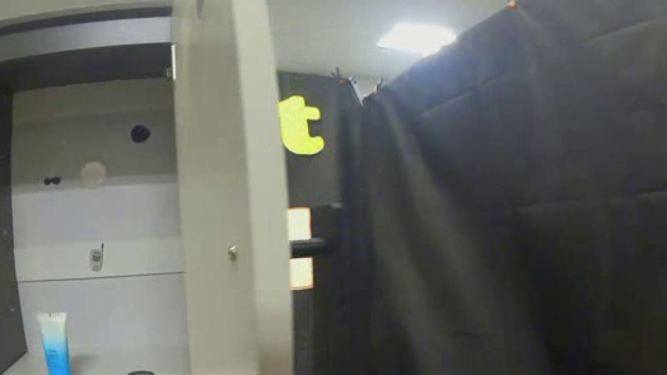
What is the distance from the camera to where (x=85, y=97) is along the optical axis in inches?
28.30

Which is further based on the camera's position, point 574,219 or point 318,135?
point 318,135

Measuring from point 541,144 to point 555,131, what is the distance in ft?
0.190

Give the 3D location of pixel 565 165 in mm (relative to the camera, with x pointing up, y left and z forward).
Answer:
(86, -524, 832)

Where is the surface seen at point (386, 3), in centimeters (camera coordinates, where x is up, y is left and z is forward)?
(153.8, -47.1, 275.0)

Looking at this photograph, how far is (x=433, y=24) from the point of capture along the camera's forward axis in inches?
122.04

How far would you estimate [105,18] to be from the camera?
0.495m

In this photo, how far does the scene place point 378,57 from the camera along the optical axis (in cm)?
349.0

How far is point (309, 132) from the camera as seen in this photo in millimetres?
1613

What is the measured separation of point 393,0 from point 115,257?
2.793 metres

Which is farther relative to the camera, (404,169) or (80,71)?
(404,169)

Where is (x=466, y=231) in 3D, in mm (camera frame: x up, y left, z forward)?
(-126, -386, 1159)

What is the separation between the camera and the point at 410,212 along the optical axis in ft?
4.465

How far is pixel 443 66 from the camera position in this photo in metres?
1.231

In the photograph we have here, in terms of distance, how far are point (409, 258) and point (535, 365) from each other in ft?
1.902

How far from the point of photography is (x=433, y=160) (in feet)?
4.288

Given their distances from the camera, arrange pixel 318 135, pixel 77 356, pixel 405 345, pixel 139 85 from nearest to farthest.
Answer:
1. pixel 77 356
2. pixel 139 85
3. pixel 405 345
4. pixel 318 135

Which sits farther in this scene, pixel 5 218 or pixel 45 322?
pixel 5 218

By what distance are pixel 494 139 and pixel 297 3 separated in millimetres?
2201

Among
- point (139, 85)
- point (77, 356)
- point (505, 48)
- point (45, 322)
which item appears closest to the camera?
point (45, 322)

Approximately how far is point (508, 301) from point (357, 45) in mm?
2986

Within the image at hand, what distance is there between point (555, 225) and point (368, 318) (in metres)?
0.795

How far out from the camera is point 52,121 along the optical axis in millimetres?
684
